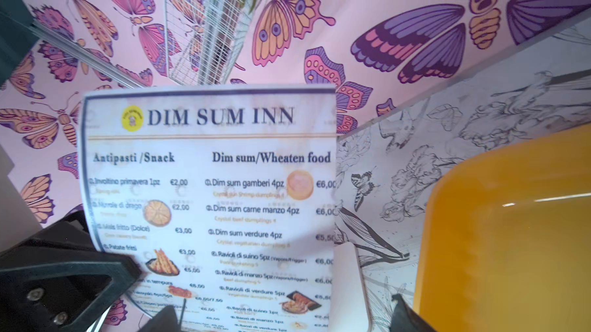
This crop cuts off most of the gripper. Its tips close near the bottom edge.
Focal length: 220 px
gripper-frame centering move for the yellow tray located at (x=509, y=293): right by 21.6 centimeters; down by 8.7 centimeters
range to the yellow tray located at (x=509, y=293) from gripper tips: 24.9 centimeters
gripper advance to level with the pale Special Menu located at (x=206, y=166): 3.9 centimeters
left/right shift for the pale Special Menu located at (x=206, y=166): left by 3.8 centimeters
